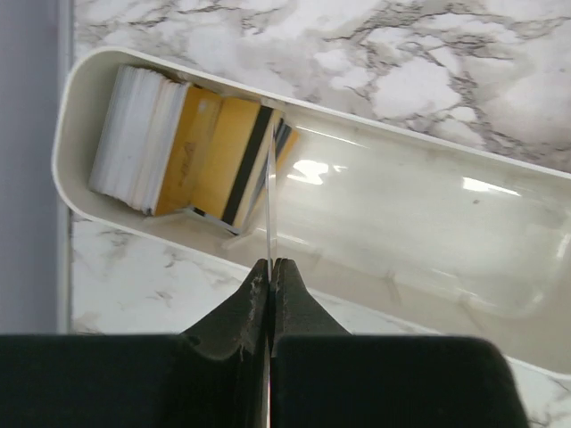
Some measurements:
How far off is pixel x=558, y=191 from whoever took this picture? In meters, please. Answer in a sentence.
Seen from the camera, pixel x=558, y=191 lies at a depth of 0.257 meters.

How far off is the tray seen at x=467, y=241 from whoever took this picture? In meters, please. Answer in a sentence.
Seen from the camera, the tray seen at x=467, y=241 lies at a depth of 0.272 meters.

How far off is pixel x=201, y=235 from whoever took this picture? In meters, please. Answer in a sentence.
Seen from the camera, pixel x=201, y=235 lies at a depth of 0.258 meters.

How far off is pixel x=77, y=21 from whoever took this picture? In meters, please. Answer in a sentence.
Seen from the camera, pixel x=77, y=21 lies at a depth of 0.307 meters.

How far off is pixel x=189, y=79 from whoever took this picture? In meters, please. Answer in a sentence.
Seen from the camera, pixel x=189, y=79 lies at a depth of 0.241 meters.

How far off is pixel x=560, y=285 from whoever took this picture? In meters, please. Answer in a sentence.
Seen from the camera, pixel x=560, y=285 lies at a depth of 0.260 meters.

